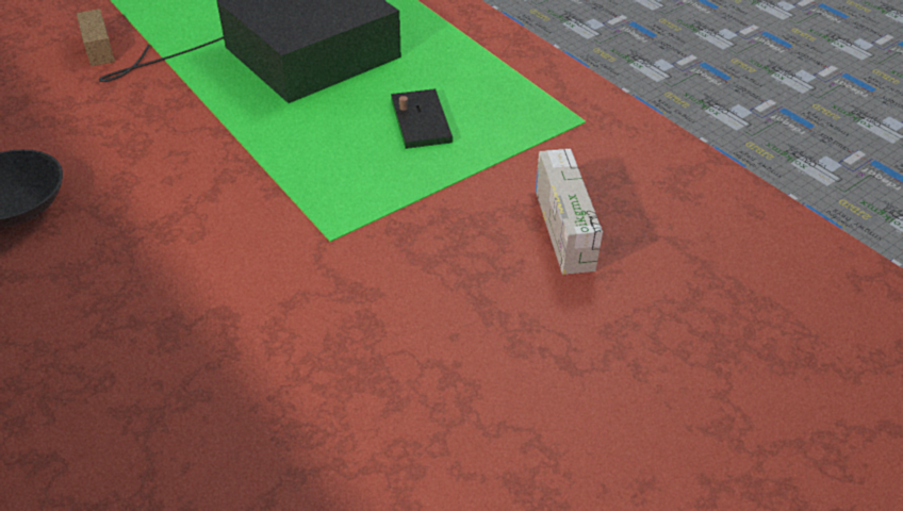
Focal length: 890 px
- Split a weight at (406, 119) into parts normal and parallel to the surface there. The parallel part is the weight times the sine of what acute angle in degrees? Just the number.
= 0
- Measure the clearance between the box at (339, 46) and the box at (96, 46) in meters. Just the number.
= 0.152
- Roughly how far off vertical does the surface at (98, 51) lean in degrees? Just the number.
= 0
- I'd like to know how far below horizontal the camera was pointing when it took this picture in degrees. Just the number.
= 45
